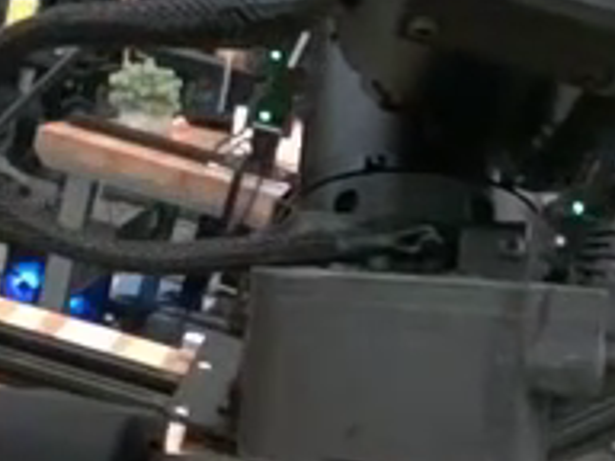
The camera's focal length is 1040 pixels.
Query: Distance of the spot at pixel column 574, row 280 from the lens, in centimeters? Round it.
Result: 23
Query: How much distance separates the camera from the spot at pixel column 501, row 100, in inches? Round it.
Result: 8
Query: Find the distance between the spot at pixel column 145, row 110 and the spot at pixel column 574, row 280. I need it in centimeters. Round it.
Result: 209
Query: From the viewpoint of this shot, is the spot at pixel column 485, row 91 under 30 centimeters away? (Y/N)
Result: Y
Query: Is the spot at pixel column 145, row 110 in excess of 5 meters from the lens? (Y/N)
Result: N
